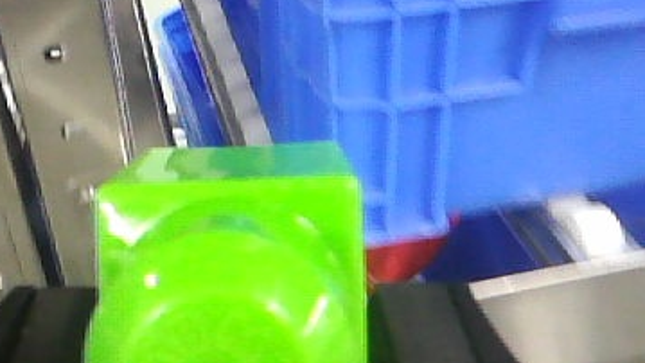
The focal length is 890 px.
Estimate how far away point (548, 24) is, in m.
0.402
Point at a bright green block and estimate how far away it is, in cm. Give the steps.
Location: (229, 327)
Edges: (86, 358), (364, 350)
Size in the image = √((364 - 86)² + (358 - 350)²) = 278 px
Real size ≈ 2.9 cm
Distance = focal length × real size / size in the image = 890 × 2.9 / 278 = 9.3 cm
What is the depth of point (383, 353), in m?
0.097
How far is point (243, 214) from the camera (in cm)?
10.3
